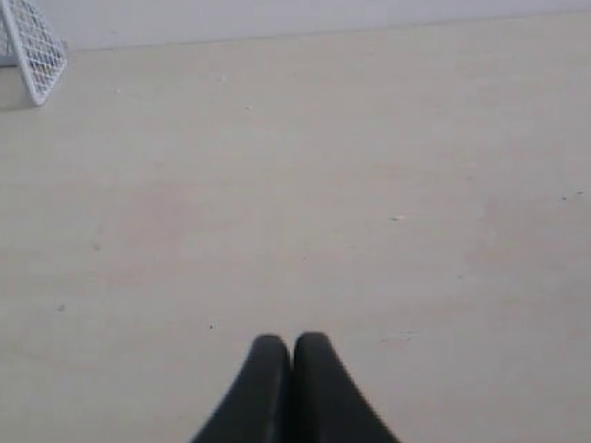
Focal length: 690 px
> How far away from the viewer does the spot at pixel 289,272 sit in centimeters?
38.6 cm
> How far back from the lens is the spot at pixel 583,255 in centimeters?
37.9 cm
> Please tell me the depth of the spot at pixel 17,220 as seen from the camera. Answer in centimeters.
44.8 cm
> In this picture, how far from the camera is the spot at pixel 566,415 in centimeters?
29.9 cm
